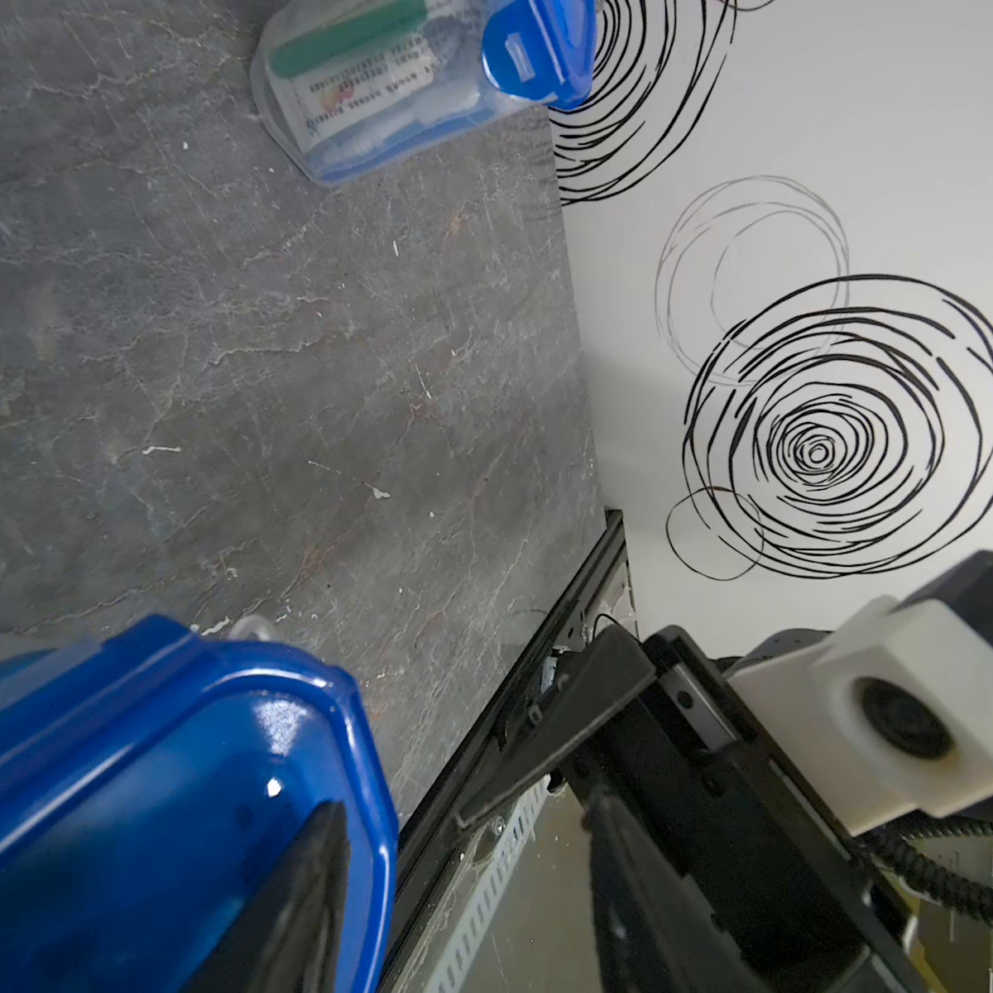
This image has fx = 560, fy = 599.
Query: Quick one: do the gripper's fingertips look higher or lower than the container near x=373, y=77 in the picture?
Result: Lower.
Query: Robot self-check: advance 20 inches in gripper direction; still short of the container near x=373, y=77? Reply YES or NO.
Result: NO.
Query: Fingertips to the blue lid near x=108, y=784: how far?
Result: Around 5.4 centimetres.
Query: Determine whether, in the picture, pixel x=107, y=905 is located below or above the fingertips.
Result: Below.
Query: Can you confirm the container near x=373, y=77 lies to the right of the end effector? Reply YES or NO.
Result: NO.
